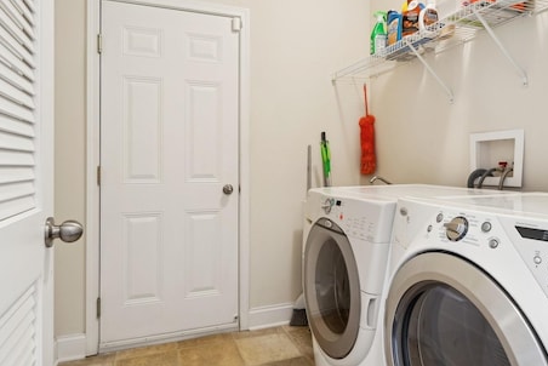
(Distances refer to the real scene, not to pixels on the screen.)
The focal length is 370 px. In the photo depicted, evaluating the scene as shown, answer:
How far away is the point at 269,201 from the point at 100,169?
1005mm

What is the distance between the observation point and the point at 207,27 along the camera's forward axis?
2.26 m

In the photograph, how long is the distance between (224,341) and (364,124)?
1.67m

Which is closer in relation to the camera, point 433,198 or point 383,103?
point 433,198

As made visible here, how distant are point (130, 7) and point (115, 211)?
116cm

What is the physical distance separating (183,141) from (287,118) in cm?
69

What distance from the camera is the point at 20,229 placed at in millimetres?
674

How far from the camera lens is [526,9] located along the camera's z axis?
4.55ft

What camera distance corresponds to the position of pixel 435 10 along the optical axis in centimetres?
166

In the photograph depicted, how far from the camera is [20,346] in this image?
2.29 feet

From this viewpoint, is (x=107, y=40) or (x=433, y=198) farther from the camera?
(x=107, y=40)

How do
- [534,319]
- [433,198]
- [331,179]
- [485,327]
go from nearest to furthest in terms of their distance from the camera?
1. [534,319]
2. [485,327]
3. [433,198]
4. [331,179]

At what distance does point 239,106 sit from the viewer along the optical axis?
7.60 feet

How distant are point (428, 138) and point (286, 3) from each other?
1295 mm

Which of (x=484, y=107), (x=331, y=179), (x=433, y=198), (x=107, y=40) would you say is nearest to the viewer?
(x=433, y=198)

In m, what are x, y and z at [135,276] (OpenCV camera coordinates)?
(-0.79, 0.54, 2.17)

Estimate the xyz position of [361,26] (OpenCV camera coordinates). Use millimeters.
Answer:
(641, -1137, 2594)

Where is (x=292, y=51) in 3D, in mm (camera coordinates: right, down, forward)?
(132, -881, 2435)

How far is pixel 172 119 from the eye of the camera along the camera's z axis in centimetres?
221

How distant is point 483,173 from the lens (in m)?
1.61

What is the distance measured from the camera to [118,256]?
2.14m

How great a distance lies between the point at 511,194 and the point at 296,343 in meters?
1.48

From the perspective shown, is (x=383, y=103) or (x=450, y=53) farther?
(x=383, y=103)
